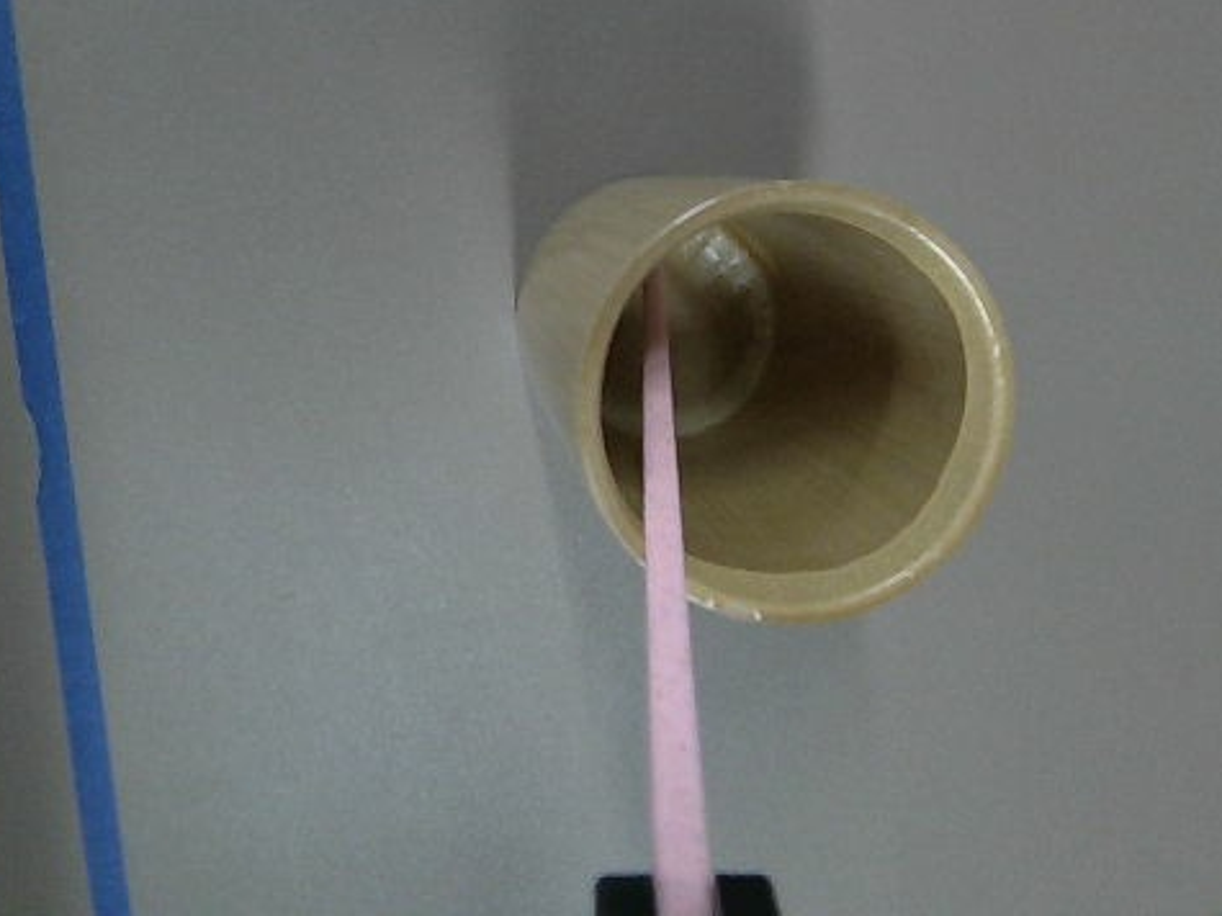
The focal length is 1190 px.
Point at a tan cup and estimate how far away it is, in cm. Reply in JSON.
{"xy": [888, 531], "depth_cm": 22.7}
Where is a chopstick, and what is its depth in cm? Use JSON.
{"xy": [670, 636], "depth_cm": 18.4}
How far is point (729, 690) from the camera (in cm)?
35.2
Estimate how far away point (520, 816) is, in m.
0.346
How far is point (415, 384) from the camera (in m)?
0.329
